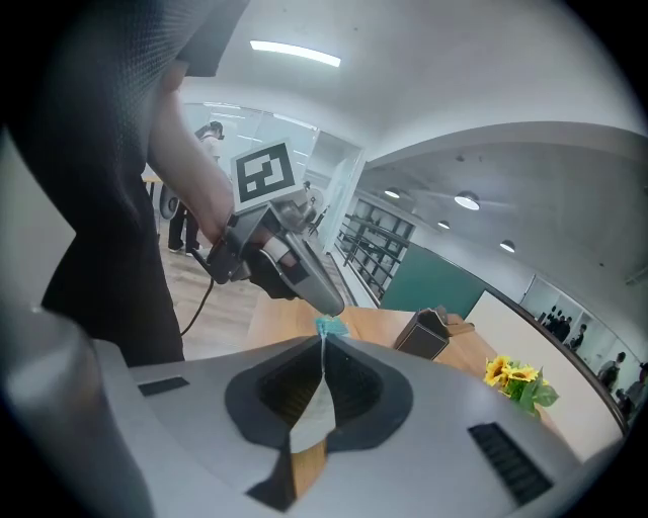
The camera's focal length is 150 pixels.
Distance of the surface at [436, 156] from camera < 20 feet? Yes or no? yes
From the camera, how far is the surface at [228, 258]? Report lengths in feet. 0.5 feet
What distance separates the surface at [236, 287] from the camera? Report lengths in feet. 5.0 feet
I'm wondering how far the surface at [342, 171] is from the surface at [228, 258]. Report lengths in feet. 11.6 feet
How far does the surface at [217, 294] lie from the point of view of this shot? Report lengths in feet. 4.3 feet
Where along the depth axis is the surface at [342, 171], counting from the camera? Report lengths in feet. 10.1 feet
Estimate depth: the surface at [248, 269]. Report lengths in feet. 0.5 feet
